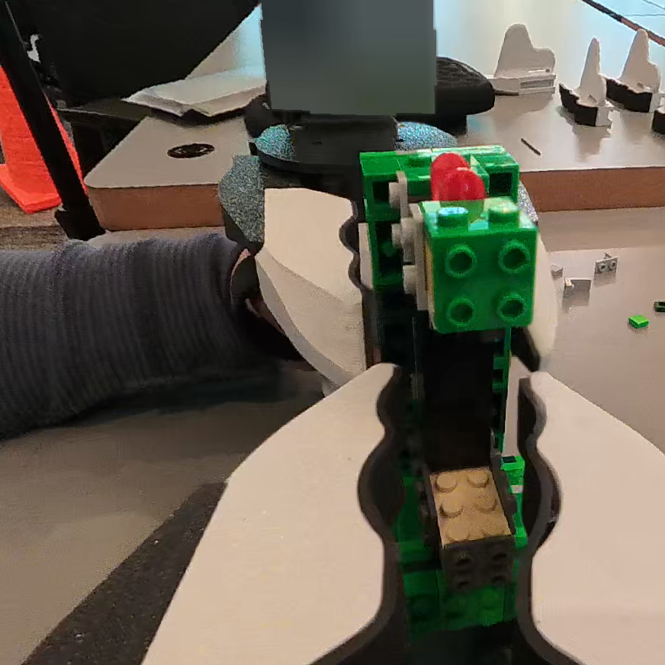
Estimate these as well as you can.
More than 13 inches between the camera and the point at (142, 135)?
Yes
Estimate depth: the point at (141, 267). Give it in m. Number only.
0.297
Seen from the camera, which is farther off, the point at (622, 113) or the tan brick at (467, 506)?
point at (622, 113)
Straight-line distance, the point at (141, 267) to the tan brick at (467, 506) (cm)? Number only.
20.9
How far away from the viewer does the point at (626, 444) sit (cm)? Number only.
9.2
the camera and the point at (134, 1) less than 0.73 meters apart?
No
